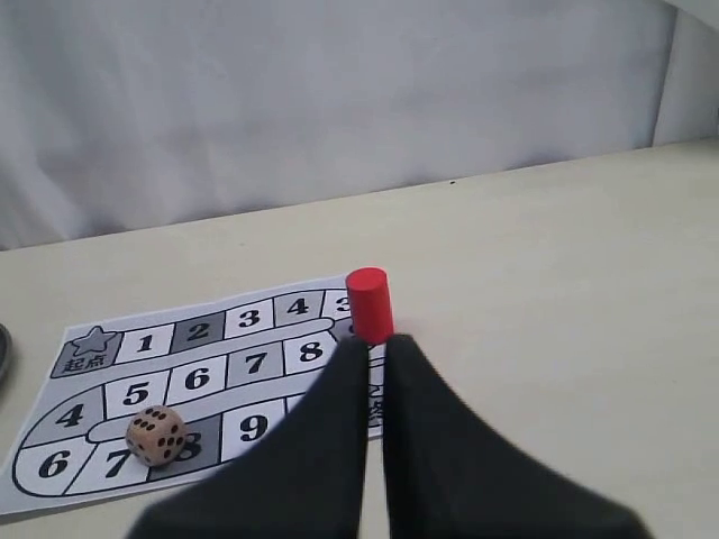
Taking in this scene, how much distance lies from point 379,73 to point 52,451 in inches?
19.63

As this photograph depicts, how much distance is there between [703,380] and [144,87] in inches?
23.81

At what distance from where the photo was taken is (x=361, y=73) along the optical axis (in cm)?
65.3

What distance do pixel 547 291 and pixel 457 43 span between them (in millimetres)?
324

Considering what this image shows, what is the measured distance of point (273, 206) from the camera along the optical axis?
735 millimetres

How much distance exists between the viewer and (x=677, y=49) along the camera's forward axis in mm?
664

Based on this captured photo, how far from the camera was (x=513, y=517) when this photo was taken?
5.4 cm

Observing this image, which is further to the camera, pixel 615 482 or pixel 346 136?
pixel 346 136

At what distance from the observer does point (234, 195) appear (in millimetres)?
723

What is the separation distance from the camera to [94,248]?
0.70 metres

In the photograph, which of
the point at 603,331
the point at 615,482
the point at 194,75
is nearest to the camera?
the point at 615,482

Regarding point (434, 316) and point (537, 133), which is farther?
point (537, 133)

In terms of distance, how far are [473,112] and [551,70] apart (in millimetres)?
102

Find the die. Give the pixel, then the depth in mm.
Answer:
[155, 434], 362 mm

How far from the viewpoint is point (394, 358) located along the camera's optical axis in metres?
0.10

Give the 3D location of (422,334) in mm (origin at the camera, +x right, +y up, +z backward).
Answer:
(53, -70, -454)

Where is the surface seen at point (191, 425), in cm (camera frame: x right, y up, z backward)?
(-11.9, -12.6, -39.8)

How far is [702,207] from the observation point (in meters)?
0.58
